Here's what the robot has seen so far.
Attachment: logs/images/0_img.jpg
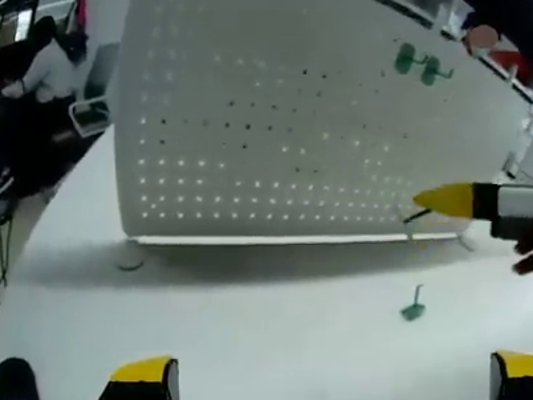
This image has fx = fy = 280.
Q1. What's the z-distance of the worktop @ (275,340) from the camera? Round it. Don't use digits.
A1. Twenty-nine centimetres.

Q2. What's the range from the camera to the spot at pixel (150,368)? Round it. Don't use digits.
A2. Nine centimetres.

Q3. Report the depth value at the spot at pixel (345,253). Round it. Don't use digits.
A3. Forty-five centimetres.

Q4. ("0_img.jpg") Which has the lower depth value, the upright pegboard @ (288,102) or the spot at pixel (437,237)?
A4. The upright pegboard @ (288,102).

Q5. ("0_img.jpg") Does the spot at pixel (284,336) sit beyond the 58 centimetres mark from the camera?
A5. Nope.

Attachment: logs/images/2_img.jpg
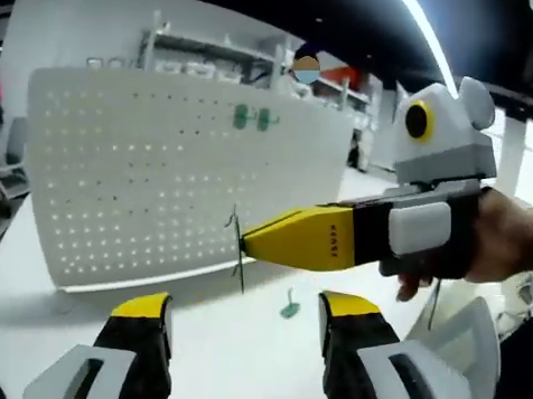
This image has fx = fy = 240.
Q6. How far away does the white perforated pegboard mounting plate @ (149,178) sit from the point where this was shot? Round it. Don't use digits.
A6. Thirty-three centimetres.

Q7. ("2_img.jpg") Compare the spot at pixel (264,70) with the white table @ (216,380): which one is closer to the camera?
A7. The white table @ (216,380).

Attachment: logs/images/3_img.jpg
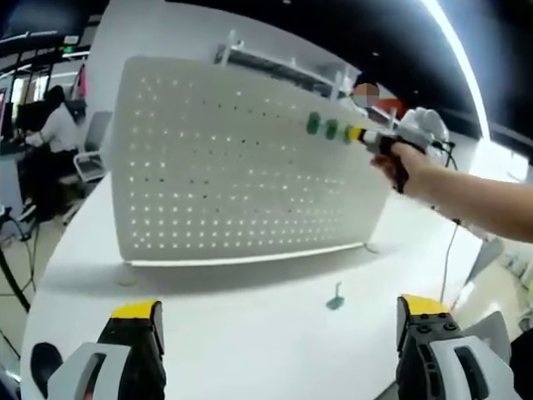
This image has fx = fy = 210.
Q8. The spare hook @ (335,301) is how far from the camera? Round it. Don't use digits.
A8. Thirty-eight centimetres.

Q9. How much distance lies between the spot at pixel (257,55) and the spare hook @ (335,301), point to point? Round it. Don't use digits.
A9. Two hundred thirty-eight centimetres.

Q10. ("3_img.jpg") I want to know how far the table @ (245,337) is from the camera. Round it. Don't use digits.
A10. Twenty-seven centimetres.

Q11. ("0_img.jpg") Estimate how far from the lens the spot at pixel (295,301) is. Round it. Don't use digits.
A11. Thirty-four centimetres.

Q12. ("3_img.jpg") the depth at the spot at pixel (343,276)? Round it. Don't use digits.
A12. Forty-seven centimetres.

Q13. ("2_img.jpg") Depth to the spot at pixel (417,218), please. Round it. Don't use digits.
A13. Nine centimetres.

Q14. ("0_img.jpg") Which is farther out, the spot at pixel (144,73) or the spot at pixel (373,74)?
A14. The spot at pixel (373,74).

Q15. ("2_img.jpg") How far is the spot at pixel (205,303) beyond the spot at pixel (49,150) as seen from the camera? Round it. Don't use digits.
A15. Seventeen centimetres.

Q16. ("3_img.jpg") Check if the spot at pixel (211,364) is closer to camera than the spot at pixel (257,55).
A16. Yep.

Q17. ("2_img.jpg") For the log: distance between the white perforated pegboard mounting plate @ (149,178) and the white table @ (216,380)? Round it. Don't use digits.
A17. Thirty-one centimetres.

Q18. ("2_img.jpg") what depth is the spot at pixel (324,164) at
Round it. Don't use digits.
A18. Fifty-nine centimetres.

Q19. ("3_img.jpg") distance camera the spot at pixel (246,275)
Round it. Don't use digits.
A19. Forty-two centimetres.

